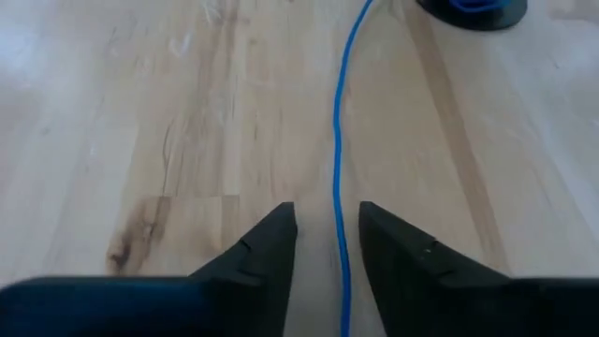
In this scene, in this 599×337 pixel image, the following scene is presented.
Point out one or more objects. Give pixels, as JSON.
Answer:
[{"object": "blue cord", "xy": [337, 187]}]

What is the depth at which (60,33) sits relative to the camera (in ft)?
0.48

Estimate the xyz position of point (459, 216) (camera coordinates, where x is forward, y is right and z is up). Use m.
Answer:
(0.109, 0.058, -0.019)

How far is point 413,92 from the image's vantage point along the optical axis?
0.440ft

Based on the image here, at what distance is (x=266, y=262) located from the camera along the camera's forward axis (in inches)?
2.46

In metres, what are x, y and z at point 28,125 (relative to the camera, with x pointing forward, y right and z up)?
(0.121, -0.110, 0.016)

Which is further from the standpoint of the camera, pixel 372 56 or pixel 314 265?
pixel 372 56

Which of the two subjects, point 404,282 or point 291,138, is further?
point 291,138

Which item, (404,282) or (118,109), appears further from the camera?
(118,109)

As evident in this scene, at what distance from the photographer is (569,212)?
11.0 cm

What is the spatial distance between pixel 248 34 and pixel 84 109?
0.267 ft

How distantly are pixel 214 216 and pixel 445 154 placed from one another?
92 millimetres

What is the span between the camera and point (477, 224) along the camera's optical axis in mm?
107

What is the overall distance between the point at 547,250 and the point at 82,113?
0.19 metres

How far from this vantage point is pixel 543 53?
15.0cm

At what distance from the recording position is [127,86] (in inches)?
5.18

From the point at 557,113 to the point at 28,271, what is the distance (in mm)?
212

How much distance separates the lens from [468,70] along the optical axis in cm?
14.2
